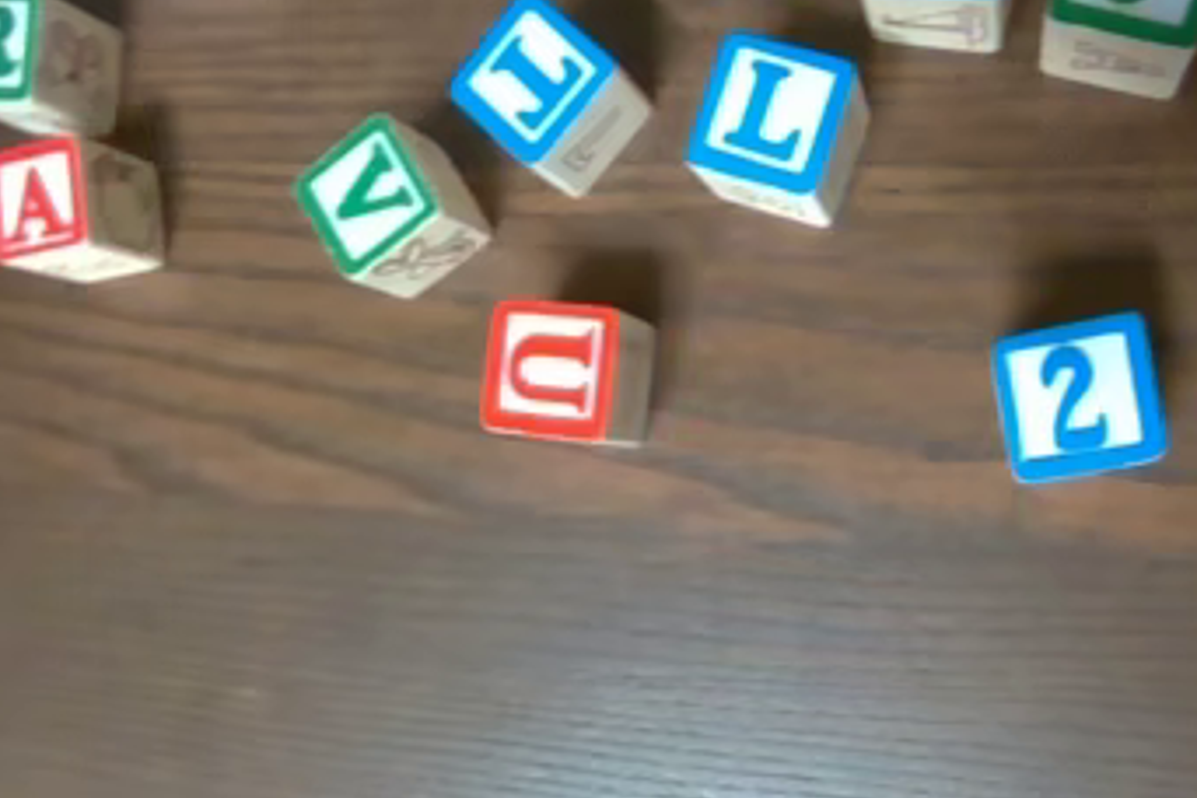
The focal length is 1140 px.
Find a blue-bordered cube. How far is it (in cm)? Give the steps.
Pixel: (1079, 393)
Edges: (1003, 415), (1158, 384)
Span in pixels = √((1158 − 1003)² + (415 − 384)²) = 158 px
Physical span ≈ 3.0 cm
Depth = focal length × physical span / span in pixels = 1140 × 3.0 / 158 = 21.6 cm
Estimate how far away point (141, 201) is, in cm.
30.7
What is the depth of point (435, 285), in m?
0.295
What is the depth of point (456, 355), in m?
0.294
